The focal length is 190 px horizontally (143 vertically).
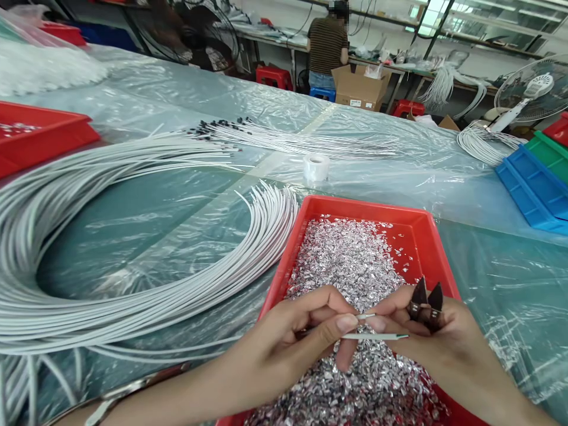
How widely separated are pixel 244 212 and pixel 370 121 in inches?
28.75

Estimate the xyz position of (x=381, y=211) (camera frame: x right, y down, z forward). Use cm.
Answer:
(18.5, -0.6, 32.8)

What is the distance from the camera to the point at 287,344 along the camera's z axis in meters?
0.138

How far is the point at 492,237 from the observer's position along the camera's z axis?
29.4 centimetres

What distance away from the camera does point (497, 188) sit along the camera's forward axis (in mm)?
397

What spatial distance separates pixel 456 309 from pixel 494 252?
0.342 m

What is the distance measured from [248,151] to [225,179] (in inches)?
5.86

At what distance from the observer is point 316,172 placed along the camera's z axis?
45.4 cm

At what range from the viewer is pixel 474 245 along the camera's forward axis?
0.287 meters

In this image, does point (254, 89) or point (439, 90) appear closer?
point (254, 89)

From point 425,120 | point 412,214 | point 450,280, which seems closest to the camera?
point 450,280

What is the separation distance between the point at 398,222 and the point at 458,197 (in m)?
0.248

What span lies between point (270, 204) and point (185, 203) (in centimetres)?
15.5

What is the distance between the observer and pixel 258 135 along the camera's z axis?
0.599 meters

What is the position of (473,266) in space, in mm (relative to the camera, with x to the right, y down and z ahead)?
(348, 136, 258)

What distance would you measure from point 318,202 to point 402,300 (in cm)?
25.5

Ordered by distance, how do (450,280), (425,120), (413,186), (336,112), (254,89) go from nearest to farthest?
(450,280) → (413,186) → (336,112) → (254,89) → (425,120)

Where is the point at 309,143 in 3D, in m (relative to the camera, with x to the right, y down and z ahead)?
(0.077, -0.286, 0.581)

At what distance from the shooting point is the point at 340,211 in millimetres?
361

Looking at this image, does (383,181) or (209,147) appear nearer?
(383,181)

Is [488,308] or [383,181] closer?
[488,308]

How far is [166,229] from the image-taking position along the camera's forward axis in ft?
1.293

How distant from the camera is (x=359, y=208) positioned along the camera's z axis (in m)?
0.341
